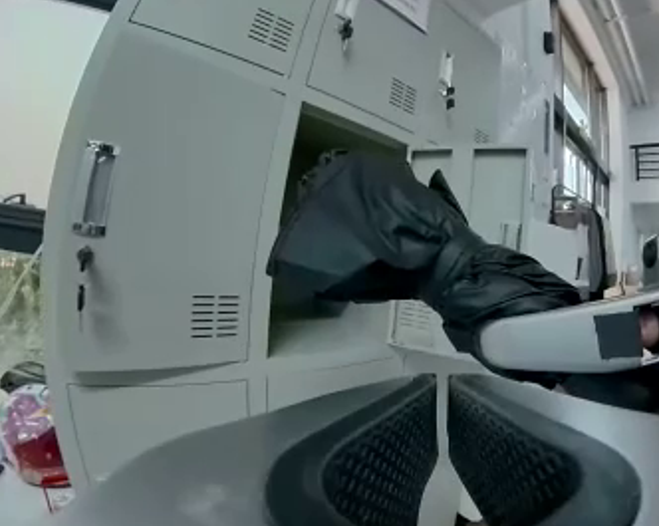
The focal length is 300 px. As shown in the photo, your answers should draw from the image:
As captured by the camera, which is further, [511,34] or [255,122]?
[511,34]

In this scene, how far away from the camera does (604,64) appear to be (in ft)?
9.85

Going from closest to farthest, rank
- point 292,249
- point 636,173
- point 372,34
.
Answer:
point 292,249 → point 372,34 → point 636,173

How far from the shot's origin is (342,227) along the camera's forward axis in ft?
0.56

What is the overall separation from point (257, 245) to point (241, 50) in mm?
297

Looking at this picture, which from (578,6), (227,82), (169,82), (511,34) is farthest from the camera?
(578,6)

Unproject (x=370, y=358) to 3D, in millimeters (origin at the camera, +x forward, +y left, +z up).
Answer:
(584, -73, -188)

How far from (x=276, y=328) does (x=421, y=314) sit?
1.017ft

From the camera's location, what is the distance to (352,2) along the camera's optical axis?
18.56 inches

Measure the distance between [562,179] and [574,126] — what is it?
2.955ft

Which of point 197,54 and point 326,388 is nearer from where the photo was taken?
point 197,54

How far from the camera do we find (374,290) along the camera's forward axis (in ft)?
0.57

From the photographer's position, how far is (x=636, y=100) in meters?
3.48

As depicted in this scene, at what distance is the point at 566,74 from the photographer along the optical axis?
2644 mm

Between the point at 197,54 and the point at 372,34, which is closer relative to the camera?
the point at 197,54

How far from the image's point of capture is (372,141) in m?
0.58

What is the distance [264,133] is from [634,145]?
23.694ft

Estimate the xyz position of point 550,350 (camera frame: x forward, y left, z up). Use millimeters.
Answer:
(109, -96, -43)

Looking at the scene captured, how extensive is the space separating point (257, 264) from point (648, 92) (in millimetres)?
7531

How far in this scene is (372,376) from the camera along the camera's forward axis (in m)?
0.59

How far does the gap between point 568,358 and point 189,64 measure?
20.01 inches

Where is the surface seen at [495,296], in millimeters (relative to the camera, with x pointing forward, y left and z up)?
(136, -83, -19)

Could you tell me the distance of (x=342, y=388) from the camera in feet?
1.83
